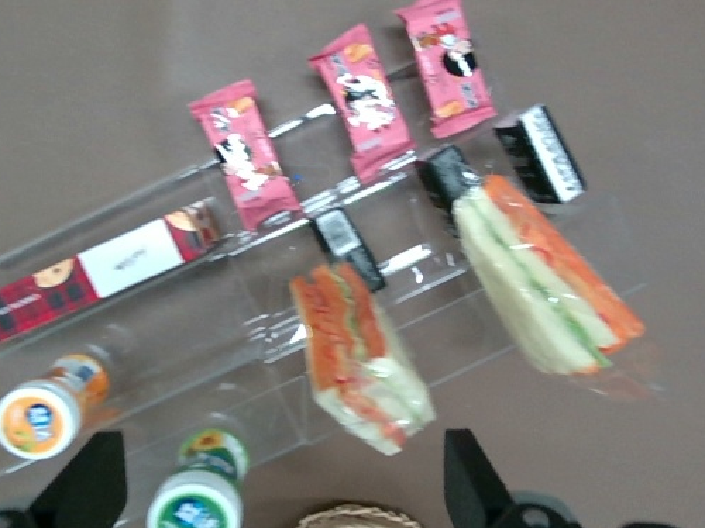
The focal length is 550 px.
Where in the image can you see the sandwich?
[360,358]

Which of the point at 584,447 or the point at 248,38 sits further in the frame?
the point at 584,447

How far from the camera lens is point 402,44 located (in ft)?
1.73

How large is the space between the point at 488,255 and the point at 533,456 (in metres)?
0.34

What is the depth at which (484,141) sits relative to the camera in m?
0.50

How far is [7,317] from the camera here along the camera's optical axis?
0.43 meters

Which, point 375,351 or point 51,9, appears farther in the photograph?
point 51,9

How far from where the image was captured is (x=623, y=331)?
12.71 inches

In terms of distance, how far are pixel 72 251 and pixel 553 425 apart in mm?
534

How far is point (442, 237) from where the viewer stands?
1.823 ft

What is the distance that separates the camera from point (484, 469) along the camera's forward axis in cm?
11.8

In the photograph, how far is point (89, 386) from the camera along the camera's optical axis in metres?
0.43

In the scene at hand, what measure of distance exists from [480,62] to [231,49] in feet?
0.80

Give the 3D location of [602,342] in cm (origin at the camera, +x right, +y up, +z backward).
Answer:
(14.3, -4.5, -31.8)

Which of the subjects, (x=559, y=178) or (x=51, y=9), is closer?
(x=559, y=178)

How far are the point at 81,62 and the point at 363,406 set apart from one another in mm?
430

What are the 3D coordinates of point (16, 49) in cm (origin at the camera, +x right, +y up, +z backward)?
(-32.4, 20.7, -49.8)

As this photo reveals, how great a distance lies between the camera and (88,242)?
0.53m
